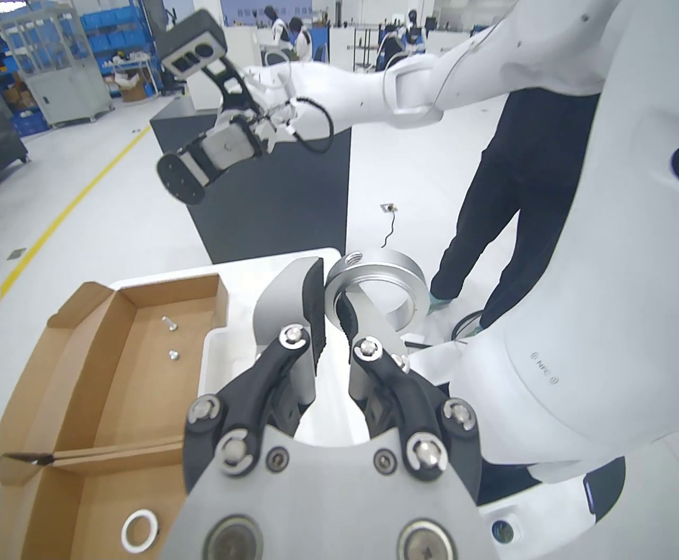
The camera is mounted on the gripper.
Q: Which is the more distant of the surface at column 367, row 13 and the surface at column 92, row 80?
A: surface at column 367, row 13
Q: The surface at column 92, row 80 from the surface at column 268, row 353, distance? Answer in cm. Leave out the unit.
A: 686
Q: please estimate depth for the surface at column 574, row 49
Answer in cm. Leave out the unit.
A: 22
Q: Relative to the camera, is the surface at column 185, row 221 farther off than the surface at column 268, row 353? (yes/no)
A: yes
Q: Find the distance between the surface at column 486, row 322 and the camera. Answer in cm. Leave out the unit.
A: 117
